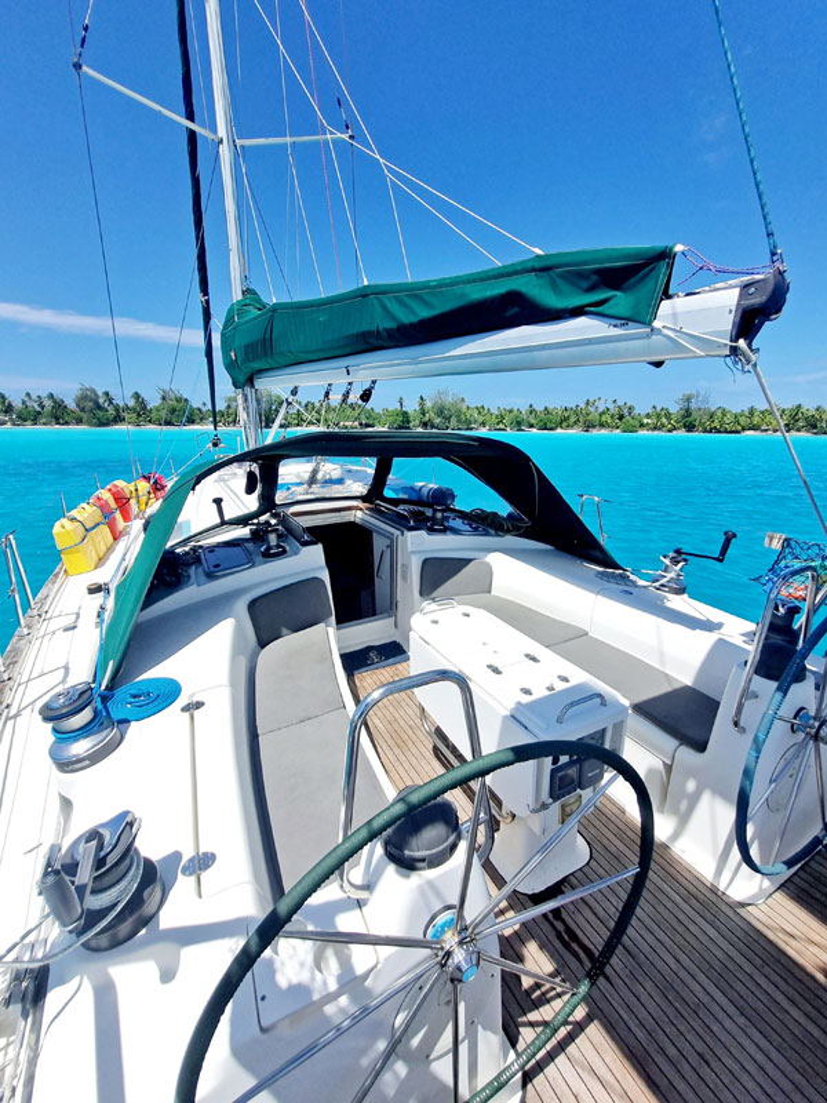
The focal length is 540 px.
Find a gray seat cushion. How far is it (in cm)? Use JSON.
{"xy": [614, 670], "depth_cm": 240.0}
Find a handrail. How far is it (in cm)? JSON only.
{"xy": [354, 750], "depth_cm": 106.6}
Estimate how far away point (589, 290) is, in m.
1.411
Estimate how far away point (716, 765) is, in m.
1.809
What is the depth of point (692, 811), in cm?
190.6
